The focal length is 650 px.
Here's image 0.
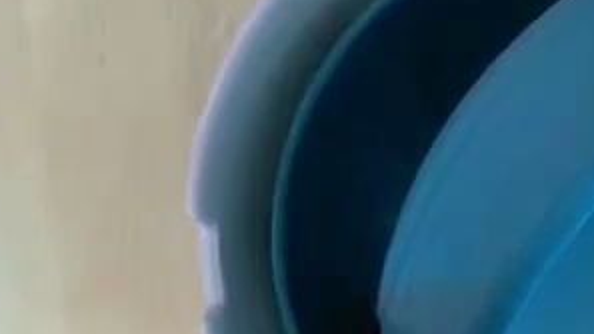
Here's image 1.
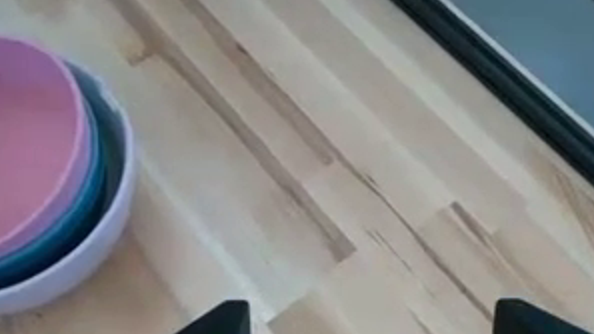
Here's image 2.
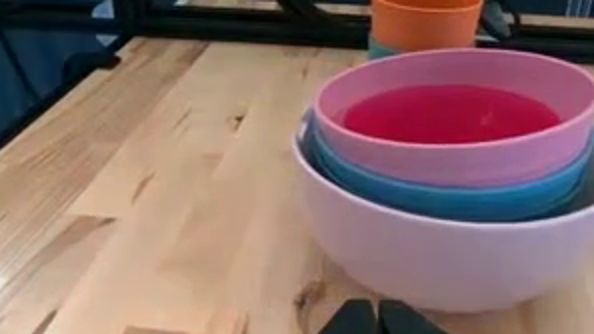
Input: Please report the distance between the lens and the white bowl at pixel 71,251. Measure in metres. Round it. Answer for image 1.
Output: The camera is 0.39 m from the white bowl at pixel 71,251.
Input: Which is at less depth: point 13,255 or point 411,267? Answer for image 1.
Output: Point 13,255 is closer.
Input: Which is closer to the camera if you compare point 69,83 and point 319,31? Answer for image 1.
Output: I'd say point 69,83.
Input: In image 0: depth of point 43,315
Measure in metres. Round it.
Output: It's about 0.25 m away.
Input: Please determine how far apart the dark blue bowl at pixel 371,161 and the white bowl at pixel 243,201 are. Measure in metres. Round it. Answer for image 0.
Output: Straight line: 0.03 m.
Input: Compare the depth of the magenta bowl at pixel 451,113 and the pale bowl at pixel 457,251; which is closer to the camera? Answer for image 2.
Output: That's the pale bowl.
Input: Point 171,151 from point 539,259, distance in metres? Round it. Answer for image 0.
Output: Roughly 0.19 m in a straight line.
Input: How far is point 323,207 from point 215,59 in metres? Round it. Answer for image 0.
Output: Around 0.10 m, point to point.
